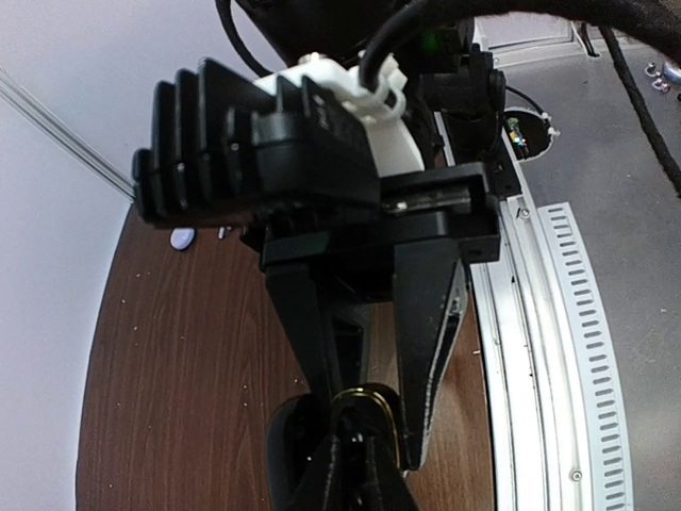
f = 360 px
- How far is pixel (432,466) from where the picture was taken?
A. 0.089m
B. 0.294m
C. 0.533m
D. 0.162m
- B.
- how far away is pixel (112,272) from the camera in this shot
A. 0.383m
B. 0.657m
C. 0.223m
D. 1.127m
- B.
- how far pixel (432,466) from pixel (364,200)
A. 0.170m
B. 0.304m
- B.
- Estimate how far from the lens pixel (364,200) is.
A. 0.016m
B. 0.078m
C. 0.046m
D. 0.027m
- B.
- Judging from the image, how far is pixel (460,34) from pixel (562,351)?
A. 0.281m
B. 0.473m
C. 0.797m
- A.
- What's the z-distance of pixel (562,351) from the camera?
A. 0.418m
B. 0.291m
C. 0.602m
D. 0.865m
- B.
- What depth would a depth sensor at the camera report for pixel (460,34)?
A. 0.291m
B. 0.094m
C. 0.166m
D. 0.511m
- C.
